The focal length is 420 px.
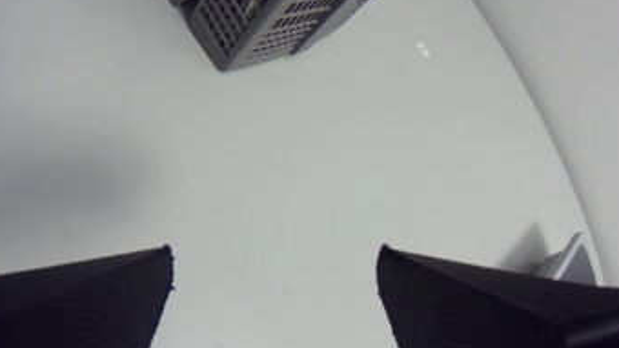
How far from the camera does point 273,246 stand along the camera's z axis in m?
0.25

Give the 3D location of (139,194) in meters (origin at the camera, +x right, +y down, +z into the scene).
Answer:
(-0.092, 0.012, 0.211)

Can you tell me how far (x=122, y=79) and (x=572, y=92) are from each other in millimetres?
638

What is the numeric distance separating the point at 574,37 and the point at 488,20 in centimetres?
15.7

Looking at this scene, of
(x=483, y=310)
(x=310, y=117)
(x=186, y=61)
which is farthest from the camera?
(x=310, y=117)

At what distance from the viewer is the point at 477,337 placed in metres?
0.07

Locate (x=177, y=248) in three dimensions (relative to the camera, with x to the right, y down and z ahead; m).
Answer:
(-0.070, 0.041, 0.213)

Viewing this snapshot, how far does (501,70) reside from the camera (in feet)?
1.86

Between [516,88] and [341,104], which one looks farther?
[516,88]

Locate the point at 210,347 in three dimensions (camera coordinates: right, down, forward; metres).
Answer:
(-0.051, 0.093, 0.202)

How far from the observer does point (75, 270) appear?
0.07 metres

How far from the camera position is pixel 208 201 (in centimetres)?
23.4

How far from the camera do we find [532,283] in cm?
6.6

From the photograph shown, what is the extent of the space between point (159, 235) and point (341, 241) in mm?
123

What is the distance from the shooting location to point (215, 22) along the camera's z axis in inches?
9.90

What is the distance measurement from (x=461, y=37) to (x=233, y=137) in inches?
15.99

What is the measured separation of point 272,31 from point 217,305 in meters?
0.17

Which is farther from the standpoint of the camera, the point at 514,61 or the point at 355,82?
the point at 514,61

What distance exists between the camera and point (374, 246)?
0.29 meters

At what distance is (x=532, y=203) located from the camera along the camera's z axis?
1.540 feet

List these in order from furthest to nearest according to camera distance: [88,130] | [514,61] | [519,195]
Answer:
[514,61], [519,195], [88,130]

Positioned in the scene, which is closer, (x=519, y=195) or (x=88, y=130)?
(x=88, y=130)

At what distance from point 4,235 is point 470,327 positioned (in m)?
0.20
